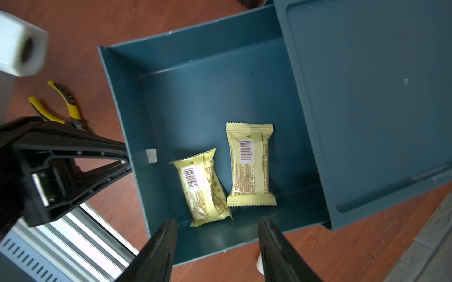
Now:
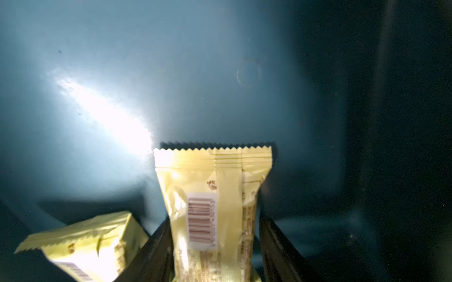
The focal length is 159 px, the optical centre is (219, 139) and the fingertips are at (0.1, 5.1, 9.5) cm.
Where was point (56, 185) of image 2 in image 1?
[181, 141]
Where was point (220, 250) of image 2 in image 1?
[254, 164]
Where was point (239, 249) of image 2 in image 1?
[262, 164]
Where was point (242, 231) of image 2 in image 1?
[263, 155]
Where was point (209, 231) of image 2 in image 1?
[249, 154]
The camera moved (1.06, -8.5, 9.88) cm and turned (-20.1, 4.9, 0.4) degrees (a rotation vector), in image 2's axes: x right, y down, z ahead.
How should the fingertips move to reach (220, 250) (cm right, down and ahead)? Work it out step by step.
In image 1: (254, 164)
Lens distortion: small
Without the rotation = (254, 164) rotated by (20.1, -4.9, -0.4) degrees = (240, 107)
Disparity in y = 107 − 250 = -143 px
Pixels from centre = 107 − 139 = -32 px
Depth = (focal length × move down − pixels from centre × move ahead) / disparity = (159 × (-8.5) − (-32) × 9.88) / (-143) = (-1351.5 − (-316.16)) / (-143) = -1035.34 / (-143) = 7.2 cm
Right of the camera ≈ 0.1 cm
Down from the camera ≈ 4.7 cm
Offset = (right, down, depth) − fingertips = (0.1, 4.7, 7.2) − (0.1, 5.1, 9.5) = (0.0, -0.4, -2.3) cm
Between the fingers? maybe
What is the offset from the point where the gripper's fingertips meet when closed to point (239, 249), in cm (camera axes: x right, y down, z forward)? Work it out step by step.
In image 1: (262, 164)
Lens distortion: small
Without the rotation = (262, 164) rotated by (20.1, -4.9, -0.4) degrees = (248, 107)
Disparity in y = 107 − 249 = -142 px
Pixels from centre = 107 − 139 = -32 px
Depth = (focal length × move down − pixels from centre × move ahead) / disparity = (159 × (-8.5) − (-32) × 9.88) / (-142) = (-1351.5 − (-316.16)) / (-142) = -1035.34 / (-142) = 7.3 cm
Right of the camera ≈ 0.9 cm
Down from the camera ≈ 4.7 cm
Offset = (right, down, depth) − fingertips = (0.9, 4.7, 7.3) − (0.1, 5.1, 9.5) = (0.8, -0.4, -2.2) cm
Between the fingers? maybe
